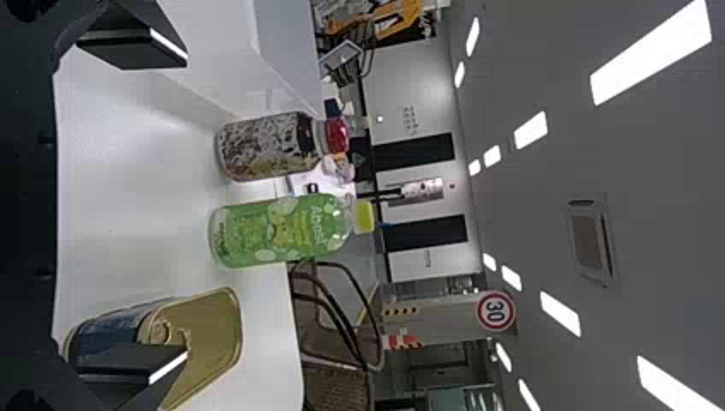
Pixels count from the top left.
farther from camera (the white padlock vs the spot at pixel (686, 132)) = white padlock not visible
nearest pick (the spot at pixel (604, 120), the spot at pixel (505, 309)) = the spot at pixel (604, 120)
the can camera distance = 0.24 meters
